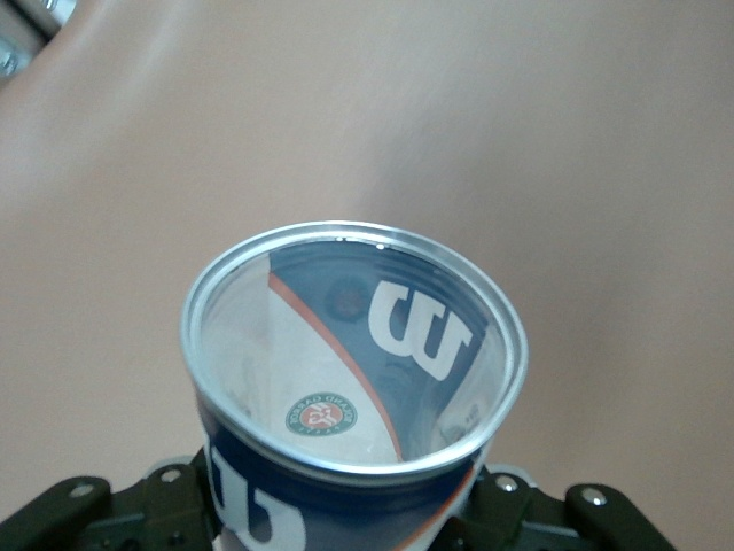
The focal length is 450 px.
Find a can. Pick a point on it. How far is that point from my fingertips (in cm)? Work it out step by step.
Where the fingertips would meet: at (342, 448), depth ≈ 16.4 cm
Can: at (356, 356), depth ≈ 15.5 cm
Forward = object depth - fingertip depth = 15.5 - 16.4 = -0.9 cm
Right of the fingertips ≈ 0.5 cm
Down from the fingertips ≈ -3.6 cm
Straight-line distance = √(forward² + right² + down²) = √((-0.9)² + 0.5² + (-3.6)²) = 3.7 cm
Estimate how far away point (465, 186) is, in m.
0.362
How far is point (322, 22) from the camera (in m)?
0.365
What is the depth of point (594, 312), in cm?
36.1
